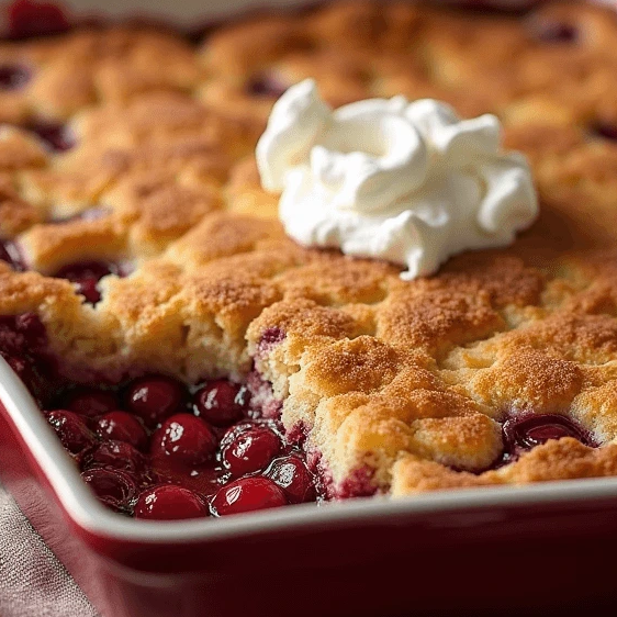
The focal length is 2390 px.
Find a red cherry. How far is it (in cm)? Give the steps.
Location: (541, 430)
Opposite edges: (502, 432), (580, 428)
Size in the image = √((580 - 502)² + (432 - 428)²) = 78 px
True size ≈ 1.7 cm
Depth = focal length × true size / size in the image = 2390 × 1.7 / 78 = 52.1 cm
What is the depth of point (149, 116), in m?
0.669
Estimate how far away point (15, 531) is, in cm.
53.9
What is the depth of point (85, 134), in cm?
66.6
